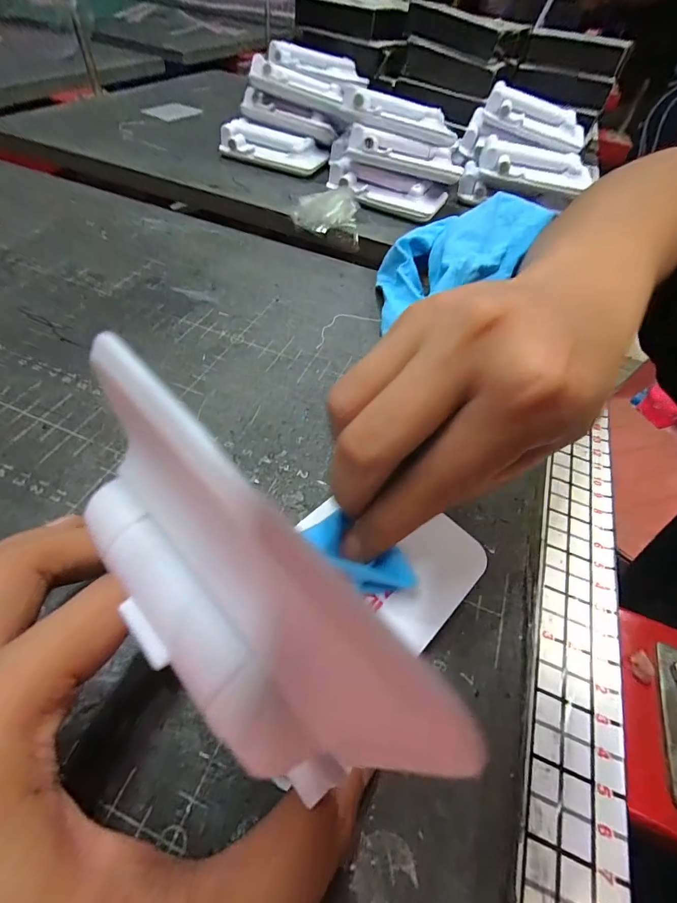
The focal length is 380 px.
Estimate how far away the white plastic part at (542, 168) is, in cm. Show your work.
Opposite edges: (479, 154), (593, 179)
Physical size: about 11.3 cm
Size in pixels = sqrt((593 - 479)^2 + (179 - 154)^2) = 117 px
Depth = focal length * physical size / size in pixels = 380 * 11.3 / 117 = 36.7 cm
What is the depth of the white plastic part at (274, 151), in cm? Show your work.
Opposite edges: (220, 134), (327, 163)
Physical size: about 11.5 cm
Size in pixels = sqrt((327 - 220)^2 + (163 - 134)^2) = 111 px
Depth = focal length * physical size / size in pixels = 380 * 11.5 / 111 = 39.4 cm
